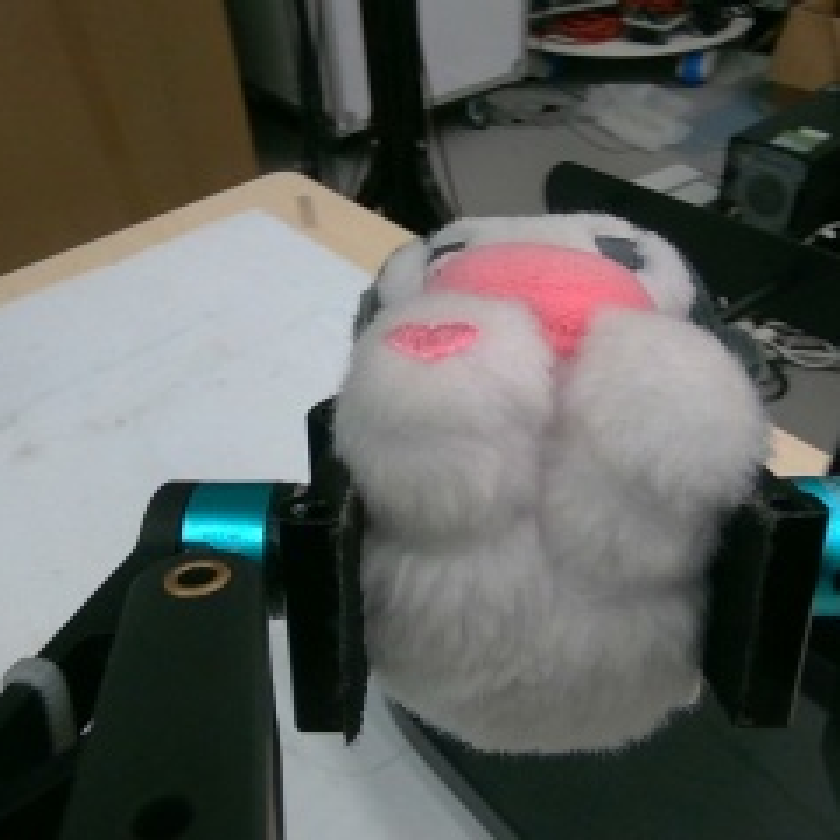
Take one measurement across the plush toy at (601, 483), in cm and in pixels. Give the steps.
Real size ≈ 4.3 cm
Edge pixels: (355, 483), (754, 483)
Size in the image = 754 − 355 = 399 px
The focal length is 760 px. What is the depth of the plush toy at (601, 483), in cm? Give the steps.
Distance from the camera = focal length × real size ÷ size in the image = 760 × 4.3 ÷ 399 = 8.2 cm
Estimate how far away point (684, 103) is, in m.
2.565
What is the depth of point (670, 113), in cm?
250.1
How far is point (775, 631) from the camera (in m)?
0.080
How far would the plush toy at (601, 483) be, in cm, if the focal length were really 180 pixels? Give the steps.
Distance from the camera = focal length × real size ÷ size in the image = 180 × 4.3 ÷ 399 = 1.9 cm
